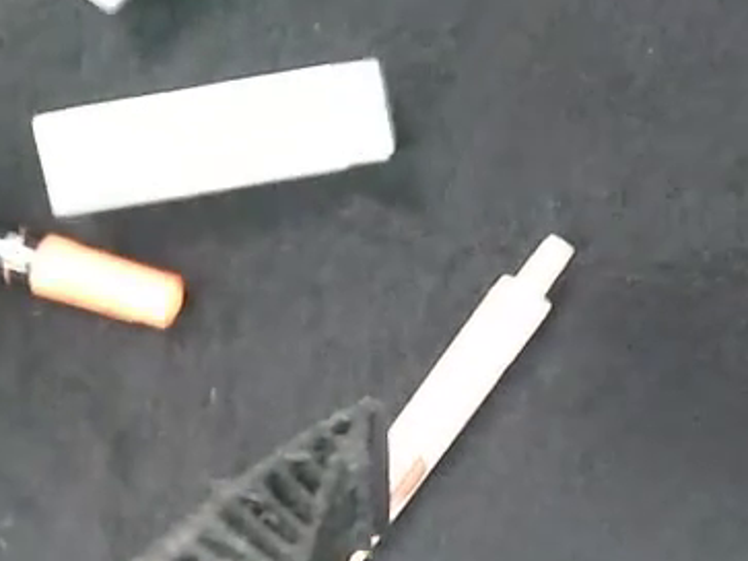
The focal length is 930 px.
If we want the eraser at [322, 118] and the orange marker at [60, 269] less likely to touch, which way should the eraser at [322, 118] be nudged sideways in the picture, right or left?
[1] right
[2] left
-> [1] right
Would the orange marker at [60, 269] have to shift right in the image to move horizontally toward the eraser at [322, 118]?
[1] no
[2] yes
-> [2] yes
